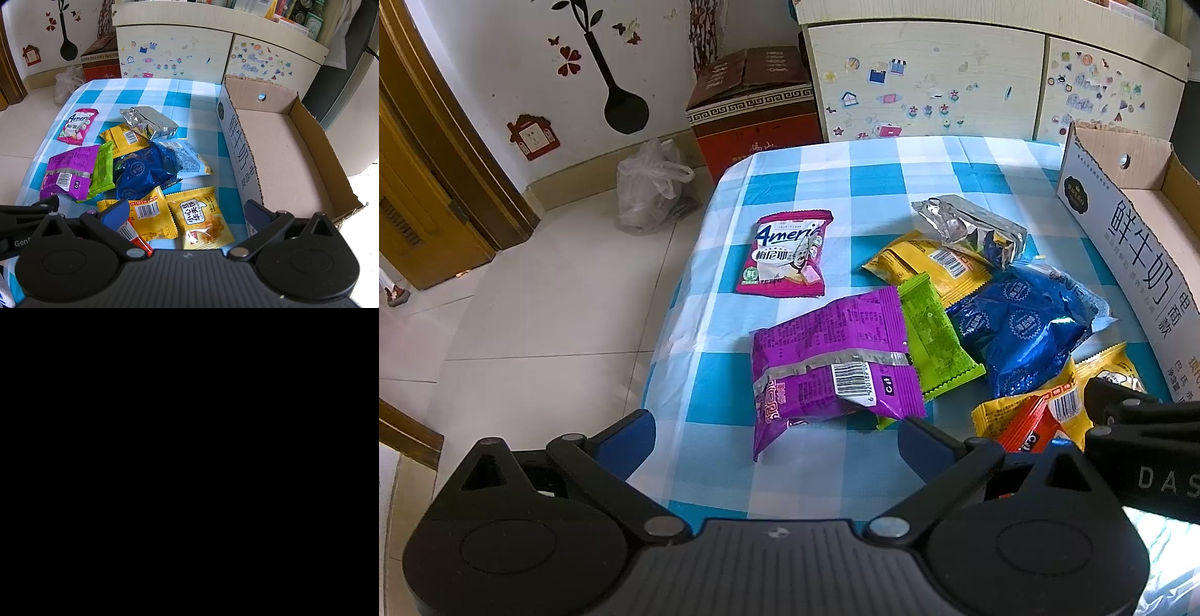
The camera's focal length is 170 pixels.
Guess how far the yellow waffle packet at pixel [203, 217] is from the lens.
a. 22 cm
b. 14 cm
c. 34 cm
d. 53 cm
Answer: a
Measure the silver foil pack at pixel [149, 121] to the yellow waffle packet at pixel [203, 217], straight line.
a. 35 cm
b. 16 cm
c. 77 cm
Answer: b
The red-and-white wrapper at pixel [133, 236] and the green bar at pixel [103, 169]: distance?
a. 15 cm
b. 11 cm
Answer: b
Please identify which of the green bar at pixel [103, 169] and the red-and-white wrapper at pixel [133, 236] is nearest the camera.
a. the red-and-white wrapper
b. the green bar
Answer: a
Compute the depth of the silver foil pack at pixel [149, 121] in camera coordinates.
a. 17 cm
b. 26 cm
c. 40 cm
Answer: b
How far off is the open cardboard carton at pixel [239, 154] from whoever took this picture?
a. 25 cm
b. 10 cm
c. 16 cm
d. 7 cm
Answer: a
